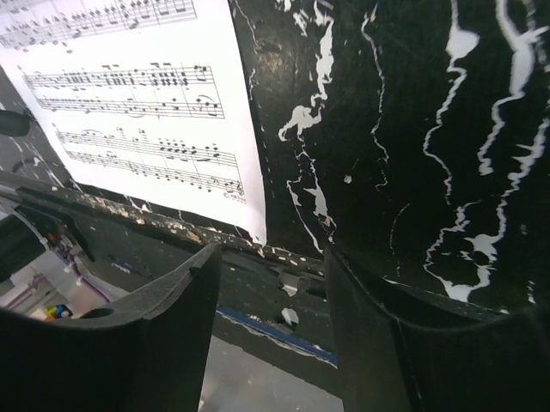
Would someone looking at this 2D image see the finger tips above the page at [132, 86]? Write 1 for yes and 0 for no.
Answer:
0
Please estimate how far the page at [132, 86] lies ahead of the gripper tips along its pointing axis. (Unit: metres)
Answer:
0.077
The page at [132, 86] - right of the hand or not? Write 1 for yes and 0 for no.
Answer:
0
